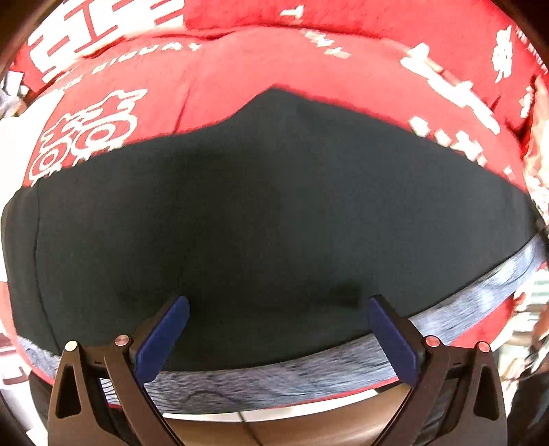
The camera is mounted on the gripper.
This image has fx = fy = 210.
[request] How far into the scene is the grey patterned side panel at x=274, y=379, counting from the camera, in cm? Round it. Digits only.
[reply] 10
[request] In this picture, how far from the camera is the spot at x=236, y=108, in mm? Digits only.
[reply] 158
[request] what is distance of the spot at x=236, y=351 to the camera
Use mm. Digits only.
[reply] 103
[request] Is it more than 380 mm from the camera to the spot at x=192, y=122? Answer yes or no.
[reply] No.
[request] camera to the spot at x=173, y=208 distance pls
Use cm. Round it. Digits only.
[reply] 11
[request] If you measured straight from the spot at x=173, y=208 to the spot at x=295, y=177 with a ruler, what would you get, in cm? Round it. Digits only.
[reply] 7
